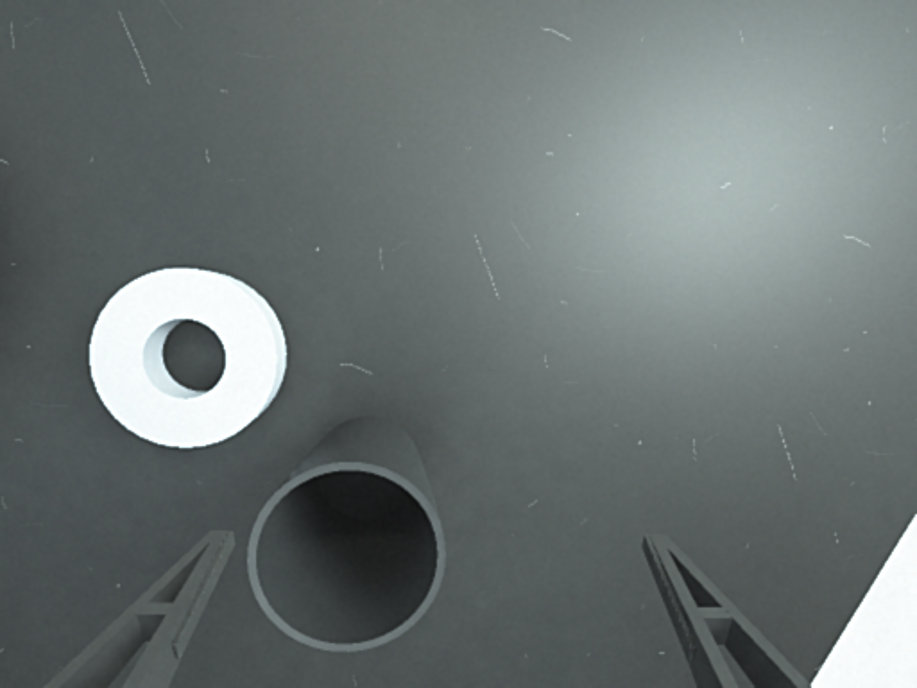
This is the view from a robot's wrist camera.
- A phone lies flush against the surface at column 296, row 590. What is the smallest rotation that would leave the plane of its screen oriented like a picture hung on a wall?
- 2°.
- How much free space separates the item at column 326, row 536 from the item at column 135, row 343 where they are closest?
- 2.6 centimetres.
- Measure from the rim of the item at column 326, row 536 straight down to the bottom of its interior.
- 8.6 centimetres.
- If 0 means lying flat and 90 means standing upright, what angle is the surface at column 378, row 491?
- 0°.
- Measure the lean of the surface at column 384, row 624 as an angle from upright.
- 2°.
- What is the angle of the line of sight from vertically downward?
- 7°.
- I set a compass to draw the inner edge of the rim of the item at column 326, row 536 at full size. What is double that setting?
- 5.2 centimetres.
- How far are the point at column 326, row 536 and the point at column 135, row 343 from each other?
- 10.6 centimetres.
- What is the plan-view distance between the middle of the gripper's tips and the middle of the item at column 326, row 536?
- 3.0 centimetres.
